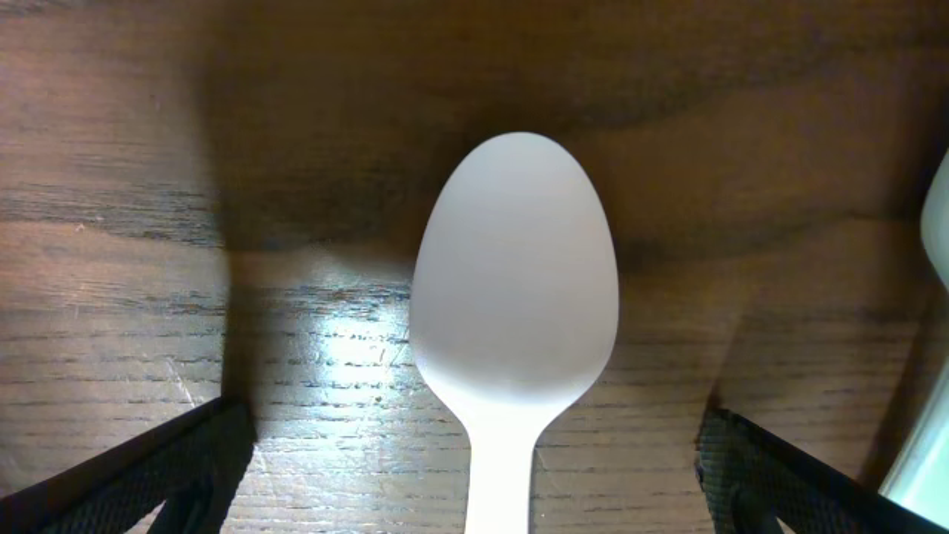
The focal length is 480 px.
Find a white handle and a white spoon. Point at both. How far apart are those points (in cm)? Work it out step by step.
White handle: at (501, 453), depth ≈ 9.7 cm
White spoon: at (515, 294), depth ≈ 7.8 cm
Offset in the image plane ≈ 3.3 cm
Depth offset = 9.7 - 7.8 = 1.9 cm
Distance = √(offset in the image plane² + depth offset²) = √(3.3² + 1.9²) = 3.8 cm
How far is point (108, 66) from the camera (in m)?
0.068
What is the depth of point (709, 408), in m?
0.093
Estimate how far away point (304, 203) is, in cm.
7.6
